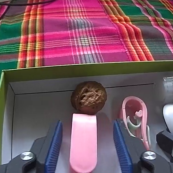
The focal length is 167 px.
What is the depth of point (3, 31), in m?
0.20
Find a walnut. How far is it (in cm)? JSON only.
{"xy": [88, 97], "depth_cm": 12.5}
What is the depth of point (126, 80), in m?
0.15
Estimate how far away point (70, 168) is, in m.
0.10
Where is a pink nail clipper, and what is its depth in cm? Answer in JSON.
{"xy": [134, 114], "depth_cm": 13.1}
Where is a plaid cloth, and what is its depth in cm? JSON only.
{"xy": [87, 27], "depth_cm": 20.9}
